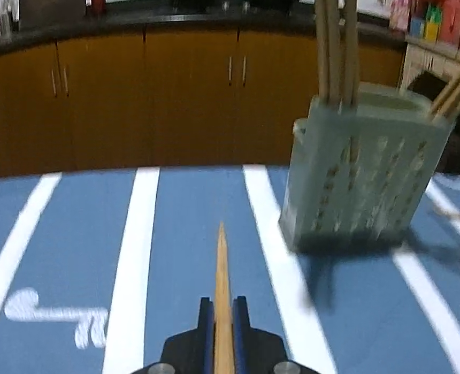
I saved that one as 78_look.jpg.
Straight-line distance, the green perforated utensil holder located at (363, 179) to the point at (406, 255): 11.4 cm.
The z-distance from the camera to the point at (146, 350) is 20.3 cm.
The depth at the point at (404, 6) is 161.5 cm.
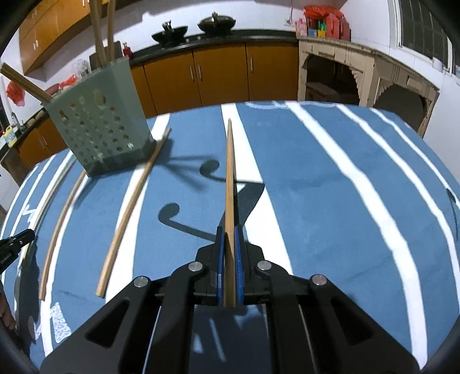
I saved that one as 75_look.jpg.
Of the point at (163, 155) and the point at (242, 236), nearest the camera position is the point at (242, 236).
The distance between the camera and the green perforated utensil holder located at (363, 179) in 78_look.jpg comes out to 25.3 cm.
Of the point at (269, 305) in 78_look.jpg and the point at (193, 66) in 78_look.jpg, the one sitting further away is the point at (193, 66) in 78_look.jpg.
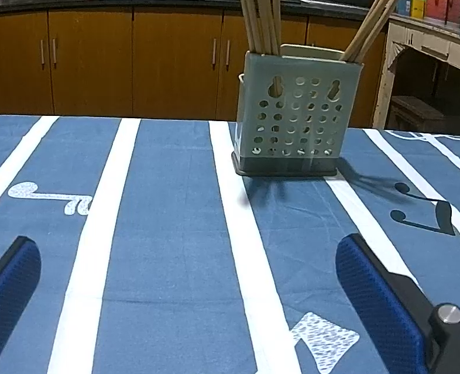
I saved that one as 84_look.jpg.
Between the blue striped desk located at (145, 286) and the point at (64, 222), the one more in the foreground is the blue striped desk located at (145, 286).
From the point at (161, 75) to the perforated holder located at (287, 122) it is 121.8 cm.
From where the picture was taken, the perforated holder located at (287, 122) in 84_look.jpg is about 39.0 cm away.
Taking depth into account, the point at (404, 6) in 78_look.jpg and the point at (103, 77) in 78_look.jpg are 177.2 cm apart.
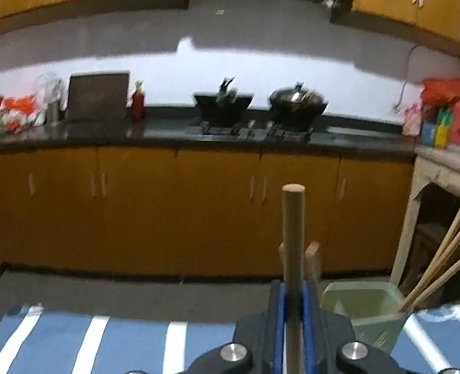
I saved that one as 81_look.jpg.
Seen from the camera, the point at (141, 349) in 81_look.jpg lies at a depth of 41.2 cm.
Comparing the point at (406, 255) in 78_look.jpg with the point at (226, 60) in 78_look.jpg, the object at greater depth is the point at (226, 60) in 78_look.jpg.
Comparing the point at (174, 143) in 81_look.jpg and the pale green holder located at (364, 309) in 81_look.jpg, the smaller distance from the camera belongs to the pale green holder located at (364, 309) in 81_look.jpg.
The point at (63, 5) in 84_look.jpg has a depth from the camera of 124.9 cm.
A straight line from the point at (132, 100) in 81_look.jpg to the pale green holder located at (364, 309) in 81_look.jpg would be 179.6 cm long.
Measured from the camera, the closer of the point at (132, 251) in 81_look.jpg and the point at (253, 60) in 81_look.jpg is the point at (132, 251) in 81_look.jpg.
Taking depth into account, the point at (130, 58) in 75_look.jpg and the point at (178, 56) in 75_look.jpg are 76.4 cm apart.
